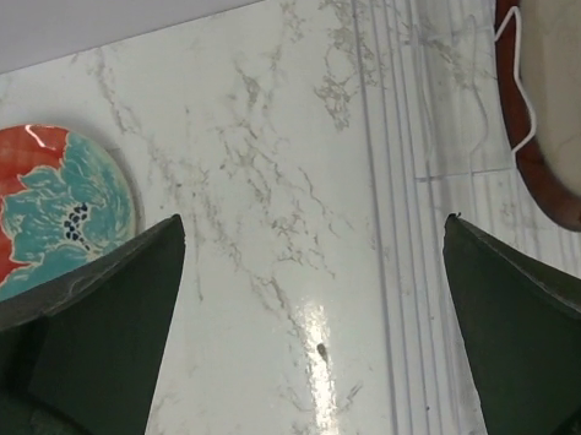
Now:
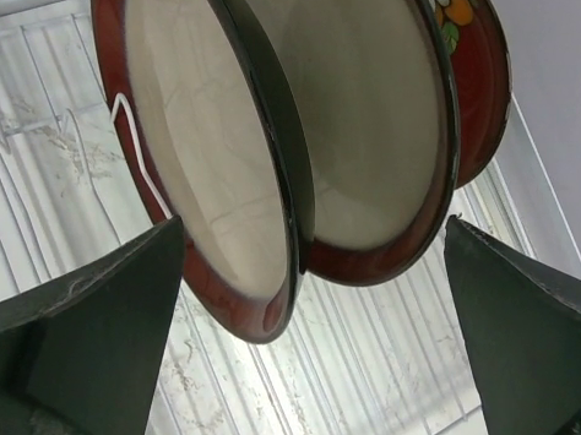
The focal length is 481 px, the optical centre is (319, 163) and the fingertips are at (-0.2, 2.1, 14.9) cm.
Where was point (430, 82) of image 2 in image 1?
out of view
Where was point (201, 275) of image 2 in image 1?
[542, 178]
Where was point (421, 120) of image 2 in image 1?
out of view
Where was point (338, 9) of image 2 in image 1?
out of view
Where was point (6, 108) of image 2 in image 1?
[416, 25]
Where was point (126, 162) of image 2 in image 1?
[497, 80]
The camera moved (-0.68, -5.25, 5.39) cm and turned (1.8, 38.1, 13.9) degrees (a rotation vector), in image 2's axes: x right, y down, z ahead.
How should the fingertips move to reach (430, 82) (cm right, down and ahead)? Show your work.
Match in image 1: out of view, so can't triangulate
Estimated depth: about 18.9 cm
Right of the camera = (x - centre x) * depth / focal length = (430 - 319) * 18.9 / 481 = 4.4 cm
Down from the camera = (y - centre y) * depth / focal length = (82 - 163) * 18.9 / 481 = -3.2 cm
Offset = (right, down, depth) - fingertips = (4.4, -3.2, 18.9) - (-0.2, 2.1, 14.9) = (4.6, -5.3, 4.0) cm
Is that point where the fingertips would close? no
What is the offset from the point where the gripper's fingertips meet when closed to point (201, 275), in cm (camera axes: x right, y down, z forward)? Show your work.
Match in image 1: (542, 178)
Lens distortion: small
Corrected for the turn = (542, 178) rotated by (-1.8, -38.1, -13.9) degrees = (208, 180)
Disparity in y = 180 - 275 = -95 px
Pixels from centre = 180 - 163 = 17 px
Depth = (focal length * move down - pixels from centre * move ahead) / disparity = (481 * (-5.25) - 17 * 5.39) / (-95) = (-2525.25 - 91.63) / (-95) = -2616.88 / (-95) = 27.5 cm
Right of the camera = (x - centre x) * depth / focal length = (201 - 319) * 27.5 / 481 = -6.7 cm
Down from the camera = (y - centre y) * depth / focal length = (275 - 163) * 27.5 / 481 = 6.4 cm
Offset = (right, down, depth) - fingertips = (-6.7, 6.4, 27.5) - (-0.2, 2.1, 14.9) = (-6.5, 4.3, 12.6) cm
Is that point where the fingertips would close? no
